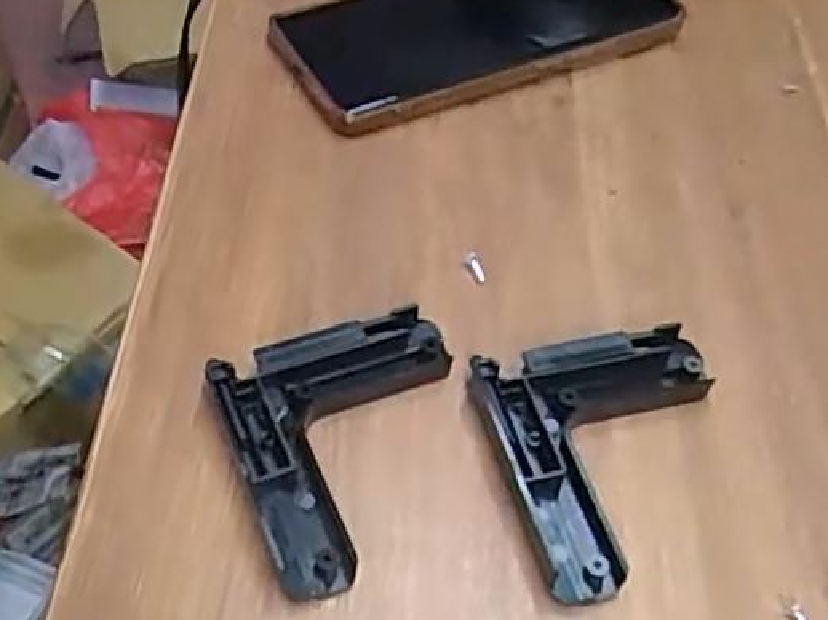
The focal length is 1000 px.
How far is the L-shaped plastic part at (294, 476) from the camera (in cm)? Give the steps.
Opposite edges: (266, 345), (348, 592)
True size ≈ 7.4 cm
Size in the image = √((348 − 266)² + (592 − 345)²) = 260 px
Depth = focal length × true size / size in the image = 1000 × 7.4 / 260 = 28.5 cm
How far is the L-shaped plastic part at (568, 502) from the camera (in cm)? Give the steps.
Opposite edges: (592, 335), (592, 604)
True size ≈ 7.8 cm
Size in the image = 604 − 335 = 269 px
Depth = focal length × true size / size in the image = 1000 × 7.8 / 269 = 29.0 cm
